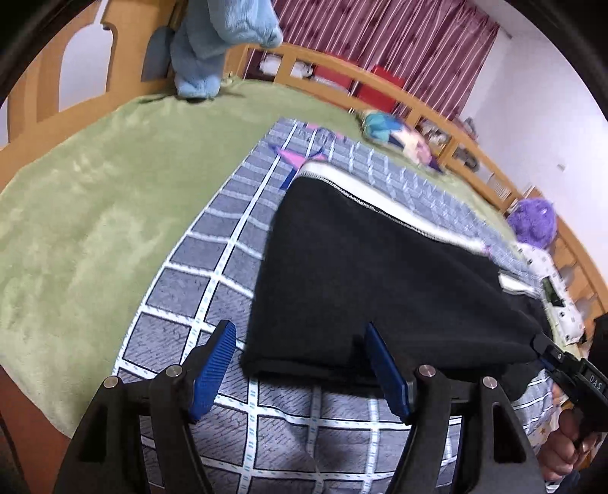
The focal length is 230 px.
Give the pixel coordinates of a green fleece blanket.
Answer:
(87, 212)

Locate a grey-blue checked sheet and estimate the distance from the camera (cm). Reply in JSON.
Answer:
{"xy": [213, 243], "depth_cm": 18.1}

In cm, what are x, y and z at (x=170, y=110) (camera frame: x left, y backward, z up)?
(27.3, -35.9, 32.5)

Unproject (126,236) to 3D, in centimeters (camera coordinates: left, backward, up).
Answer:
(14.4, -15.4, 2.3)

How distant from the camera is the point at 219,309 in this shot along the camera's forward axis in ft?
0.48

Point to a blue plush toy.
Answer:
(205,49)

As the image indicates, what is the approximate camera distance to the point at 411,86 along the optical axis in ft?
5.51

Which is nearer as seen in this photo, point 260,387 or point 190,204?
point 260,387

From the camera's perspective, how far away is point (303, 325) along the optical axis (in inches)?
5.40

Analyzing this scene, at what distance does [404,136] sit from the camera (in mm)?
710

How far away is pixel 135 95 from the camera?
338 millimetres

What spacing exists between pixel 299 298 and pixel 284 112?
65.1cm

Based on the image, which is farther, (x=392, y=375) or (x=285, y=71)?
(x=285, y=71)

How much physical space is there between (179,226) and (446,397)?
21.2 centimetres

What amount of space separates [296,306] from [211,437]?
0.10m

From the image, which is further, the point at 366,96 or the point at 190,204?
the point at 366,96

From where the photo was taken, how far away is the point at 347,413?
0.419ft

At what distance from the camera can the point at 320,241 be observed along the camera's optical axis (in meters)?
0.20

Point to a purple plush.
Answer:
(532, 220)

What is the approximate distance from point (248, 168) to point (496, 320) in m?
0.36

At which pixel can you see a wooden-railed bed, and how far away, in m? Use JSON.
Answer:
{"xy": [383, 87], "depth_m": 0.803}

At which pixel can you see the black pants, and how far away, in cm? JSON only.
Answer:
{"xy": [364, 273], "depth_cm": 19.2}

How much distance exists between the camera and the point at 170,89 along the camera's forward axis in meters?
0.42
